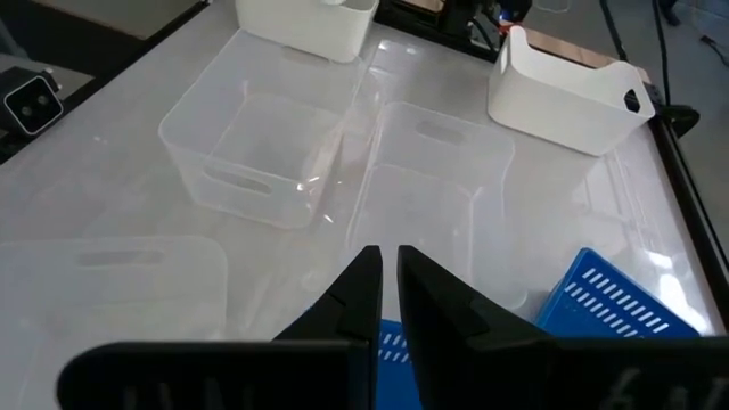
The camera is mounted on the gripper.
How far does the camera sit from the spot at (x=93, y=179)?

Close to 33.6 centimeters.

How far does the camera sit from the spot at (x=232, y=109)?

Close to 42.7 centimeters.

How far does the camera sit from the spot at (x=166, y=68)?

Close to 44.2 centimeters.

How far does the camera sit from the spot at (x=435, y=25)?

Close to 61.3 centimeters.

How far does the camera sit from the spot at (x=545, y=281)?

Close to 37.3 centimeters.

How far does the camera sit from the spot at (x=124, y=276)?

Close to 29.3 centimeters.

